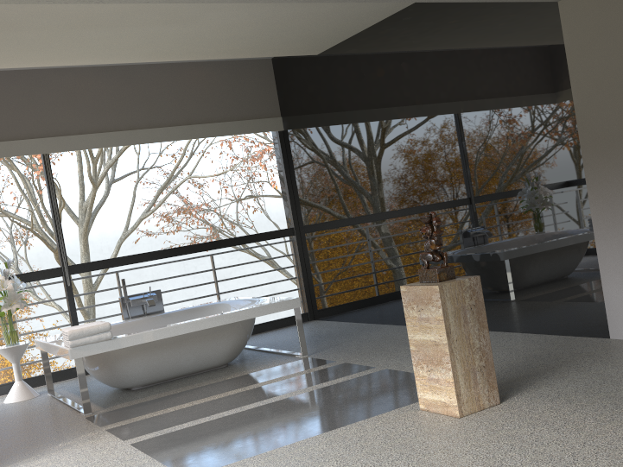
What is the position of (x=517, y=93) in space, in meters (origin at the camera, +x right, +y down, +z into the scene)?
(1.50, -1.02, 5.64)

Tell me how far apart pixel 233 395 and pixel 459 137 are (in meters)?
2.73

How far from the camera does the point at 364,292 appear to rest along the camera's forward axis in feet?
25.4

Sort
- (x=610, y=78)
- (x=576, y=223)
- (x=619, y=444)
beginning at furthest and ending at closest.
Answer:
(x=576, y=223) > (x=610, y=78) > (x=619, y=444)

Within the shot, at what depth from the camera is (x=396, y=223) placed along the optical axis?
7120mm

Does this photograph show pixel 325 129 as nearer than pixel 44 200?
Yes

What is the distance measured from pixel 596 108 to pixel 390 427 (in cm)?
259

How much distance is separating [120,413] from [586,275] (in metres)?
3.41

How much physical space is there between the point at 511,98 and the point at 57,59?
12.0 ft

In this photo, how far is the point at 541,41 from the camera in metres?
5.38

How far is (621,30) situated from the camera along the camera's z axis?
483 centimetres

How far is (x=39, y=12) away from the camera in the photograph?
16.6ft

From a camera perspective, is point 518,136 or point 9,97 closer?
point 518,136

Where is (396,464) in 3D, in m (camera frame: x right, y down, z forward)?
(0.38, 1.03, 3.40)

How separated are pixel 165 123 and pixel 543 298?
427cm

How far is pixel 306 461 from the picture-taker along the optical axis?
12.0ft

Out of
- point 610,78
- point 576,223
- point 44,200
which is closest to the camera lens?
point 610,78

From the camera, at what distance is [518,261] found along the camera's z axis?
5.88m

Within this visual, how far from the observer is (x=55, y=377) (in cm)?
726

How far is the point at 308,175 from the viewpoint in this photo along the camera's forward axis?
8.35m

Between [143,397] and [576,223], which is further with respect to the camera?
[143,397]

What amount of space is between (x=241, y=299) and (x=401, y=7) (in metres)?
2.98

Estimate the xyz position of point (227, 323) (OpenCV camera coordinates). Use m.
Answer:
(-0.67, 0.72, 6.12)
